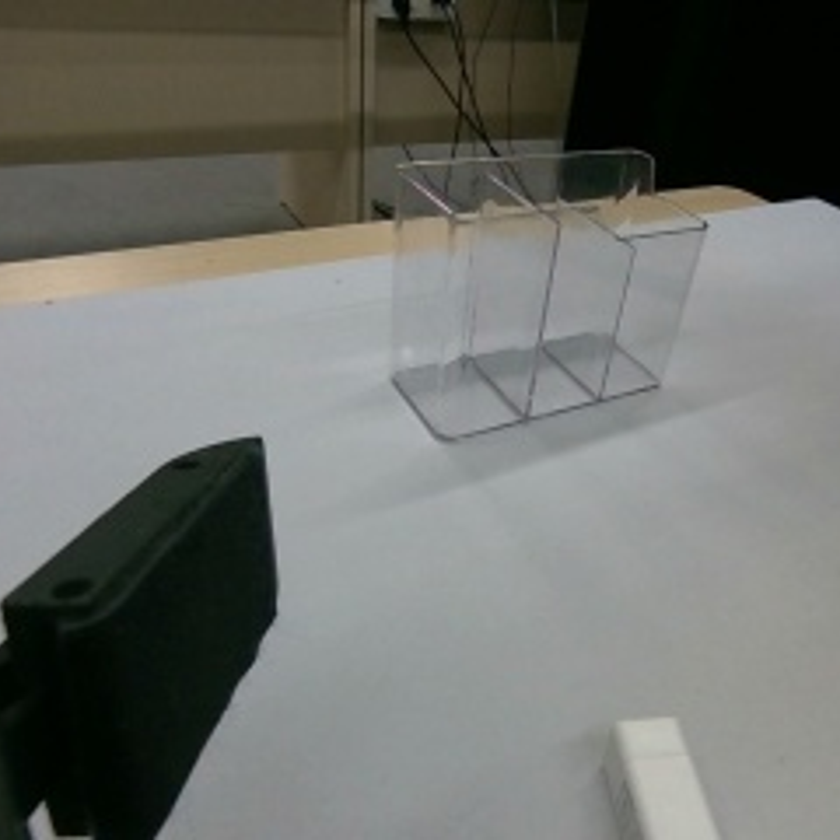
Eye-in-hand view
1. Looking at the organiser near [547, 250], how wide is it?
It measures about 13.1 centimetres.
